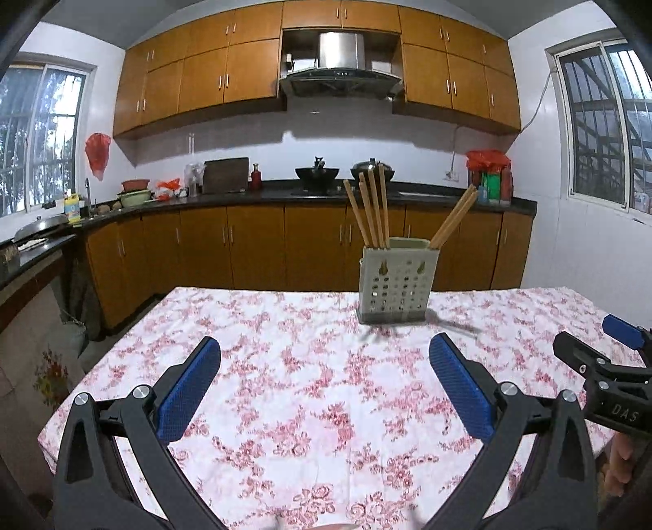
[INFO] more distant: the surface at x=337, y=410 or the surface at x=122, y=310: The surface at x=122, y=310
[INFO] how much farther the surface at x=214, y=242 is than the surface at x=519, y=374: 131.9 centimetres
[INFO] the surface at x=296, y=74 distance to camera: 134.8 centimetres
[INFO] spatial distance the surface at x=364, y=391 to the surface at x=377, y=367: 5.2 centimetres
[INFO] camera-nearest of the surface at x=377, y=367 and the surface at x=364, y=391: The surface at x=364, y=391
[INFO] direct distance the surface at x=214, y=242–the surface at x=296, y=74: 130.0 centimetres
